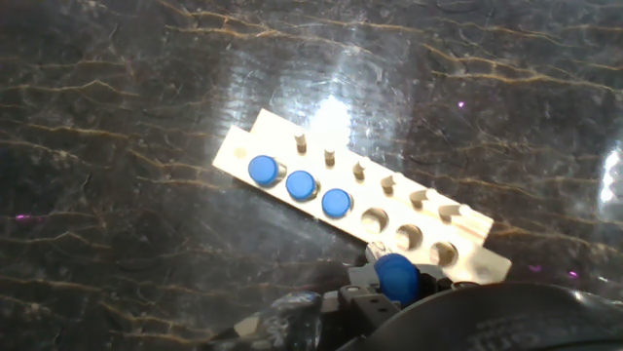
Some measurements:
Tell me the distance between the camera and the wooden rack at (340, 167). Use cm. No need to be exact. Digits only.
40
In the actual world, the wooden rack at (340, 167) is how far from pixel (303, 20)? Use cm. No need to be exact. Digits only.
14
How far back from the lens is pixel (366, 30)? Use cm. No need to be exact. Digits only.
42
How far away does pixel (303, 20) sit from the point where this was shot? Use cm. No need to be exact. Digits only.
42
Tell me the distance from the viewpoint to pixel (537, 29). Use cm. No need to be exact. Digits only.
42
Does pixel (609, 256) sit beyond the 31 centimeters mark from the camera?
Yes.
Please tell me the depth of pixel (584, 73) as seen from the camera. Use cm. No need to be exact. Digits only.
42
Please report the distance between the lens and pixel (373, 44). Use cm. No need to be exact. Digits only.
42
